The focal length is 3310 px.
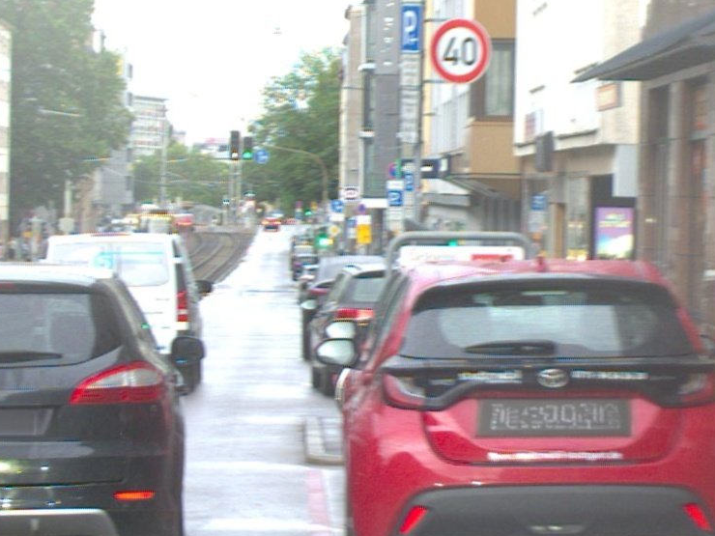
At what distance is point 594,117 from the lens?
52580 millimetres

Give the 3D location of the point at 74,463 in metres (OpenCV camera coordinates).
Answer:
(-1.20, 0.82, 14.01)

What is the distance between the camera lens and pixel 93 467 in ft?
45.9

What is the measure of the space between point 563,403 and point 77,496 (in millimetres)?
2094

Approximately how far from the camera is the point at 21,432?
45.8ft

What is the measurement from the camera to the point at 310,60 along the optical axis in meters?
29.4

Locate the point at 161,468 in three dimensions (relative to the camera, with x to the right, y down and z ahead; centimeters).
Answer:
(-84, 85, 1418)

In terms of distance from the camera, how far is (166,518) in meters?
14.1

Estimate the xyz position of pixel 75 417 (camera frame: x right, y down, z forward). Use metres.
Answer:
(-1.20, 0.63, 14.03)

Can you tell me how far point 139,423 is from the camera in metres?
14.1

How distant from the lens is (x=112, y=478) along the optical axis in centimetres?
1399

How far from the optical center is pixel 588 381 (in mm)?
13960

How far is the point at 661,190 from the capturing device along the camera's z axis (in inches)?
1786
